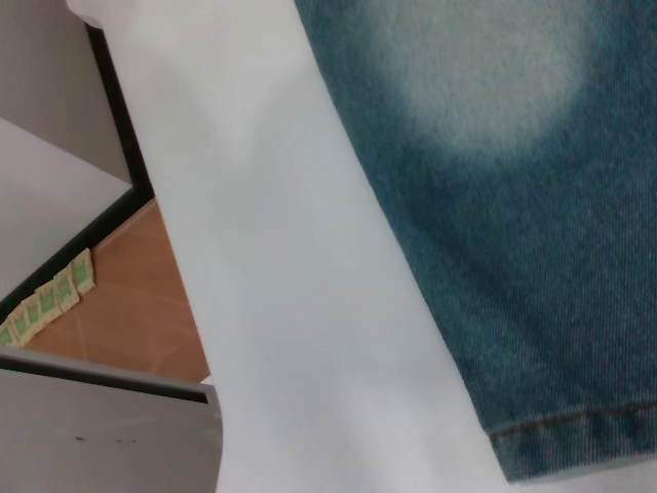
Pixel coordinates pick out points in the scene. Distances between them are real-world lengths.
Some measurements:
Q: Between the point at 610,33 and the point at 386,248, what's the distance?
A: 12.2 cm
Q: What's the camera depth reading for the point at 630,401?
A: 20.0 cm
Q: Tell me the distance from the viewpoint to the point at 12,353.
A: 54.3 cm
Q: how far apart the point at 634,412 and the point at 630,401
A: 0.4 cm
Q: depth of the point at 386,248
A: 26.7 cm
